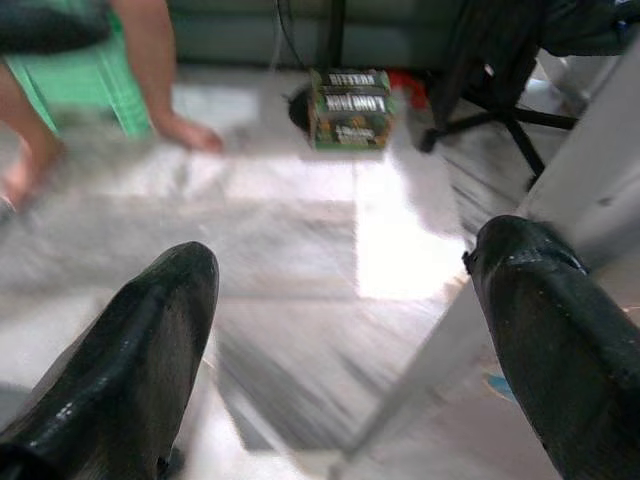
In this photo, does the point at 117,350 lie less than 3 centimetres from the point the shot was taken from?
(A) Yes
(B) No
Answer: (B)
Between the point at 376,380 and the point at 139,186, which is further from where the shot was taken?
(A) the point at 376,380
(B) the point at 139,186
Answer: (B)
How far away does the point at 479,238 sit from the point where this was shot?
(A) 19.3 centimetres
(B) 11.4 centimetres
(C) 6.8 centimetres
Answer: (B)
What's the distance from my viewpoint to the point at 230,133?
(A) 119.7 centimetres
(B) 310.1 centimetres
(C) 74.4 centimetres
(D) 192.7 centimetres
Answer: (A)
